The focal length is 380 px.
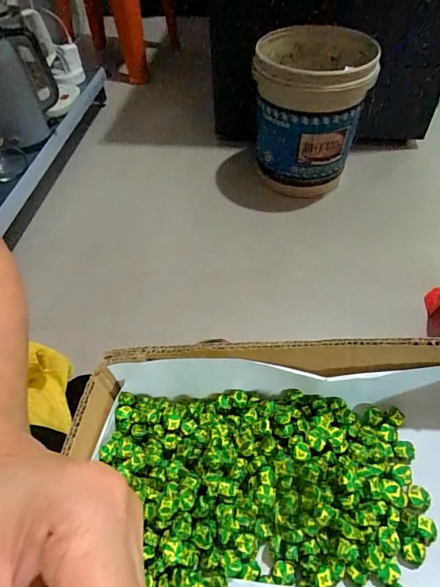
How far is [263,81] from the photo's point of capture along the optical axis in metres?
0.813

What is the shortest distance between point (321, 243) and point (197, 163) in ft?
1.416

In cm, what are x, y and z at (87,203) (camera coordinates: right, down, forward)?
(-38.0, -26.0, 110.5)

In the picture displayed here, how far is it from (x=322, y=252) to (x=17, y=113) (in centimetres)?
85.1

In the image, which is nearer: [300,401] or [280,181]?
[300,401]

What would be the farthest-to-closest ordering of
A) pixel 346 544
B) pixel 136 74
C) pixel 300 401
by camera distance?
1. pixel 136 74
2. pixel 300 401
3. pixel 346 544

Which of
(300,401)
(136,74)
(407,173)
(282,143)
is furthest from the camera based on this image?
(136,74)

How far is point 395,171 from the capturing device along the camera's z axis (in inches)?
41.79

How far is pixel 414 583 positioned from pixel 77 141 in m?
1.134

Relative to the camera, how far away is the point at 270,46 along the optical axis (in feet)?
2.938

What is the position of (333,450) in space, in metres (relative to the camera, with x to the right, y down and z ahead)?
(0.072, 0.100, 0.245)

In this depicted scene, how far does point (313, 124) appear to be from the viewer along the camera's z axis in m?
0.852

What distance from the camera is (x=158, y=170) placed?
3.755 feet

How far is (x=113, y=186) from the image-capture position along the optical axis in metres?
1.119

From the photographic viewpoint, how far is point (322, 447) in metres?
0.241

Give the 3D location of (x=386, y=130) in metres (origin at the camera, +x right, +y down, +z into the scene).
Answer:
(0.461, -0.451, 1.064)

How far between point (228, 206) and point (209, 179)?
0.445 ft

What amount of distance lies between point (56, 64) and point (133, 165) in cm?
46.3

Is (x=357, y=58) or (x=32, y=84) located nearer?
(x=357, y=58)

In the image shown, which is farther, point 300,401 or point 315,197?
point 315,197

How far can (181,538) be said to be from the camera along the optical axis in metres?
0.228

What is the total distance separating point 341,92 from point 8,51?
76.1cm

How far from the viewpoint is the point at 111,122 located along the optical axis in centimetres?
156.7
